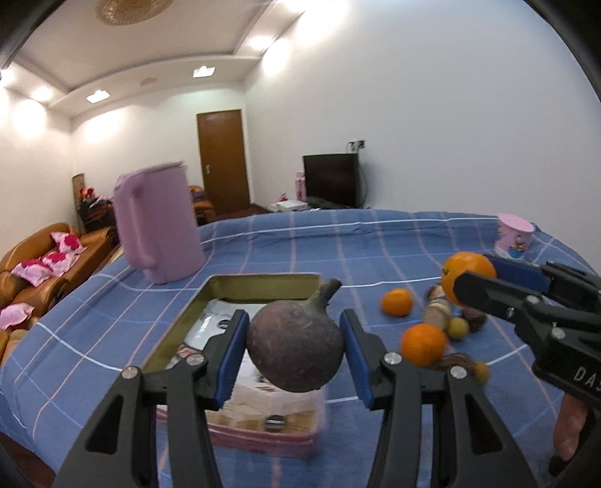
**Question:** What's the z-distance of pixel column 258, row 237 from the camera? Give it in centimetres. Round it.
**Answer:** 48 cm

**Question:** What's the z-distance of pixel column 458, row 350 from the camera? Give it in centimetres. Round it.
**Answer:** 19 cm

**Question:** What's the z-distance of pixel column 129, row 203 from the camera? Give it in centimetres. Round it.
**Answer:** 28 cm

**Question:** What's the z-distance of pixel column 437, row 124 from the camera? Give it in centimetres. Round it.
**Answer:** 98 cm

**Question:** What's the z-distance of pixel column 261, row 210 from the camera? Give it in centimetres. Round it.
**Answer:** 416 cm

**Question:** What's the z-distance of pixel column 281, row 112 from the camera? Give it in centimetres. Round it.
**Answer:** 262 cm

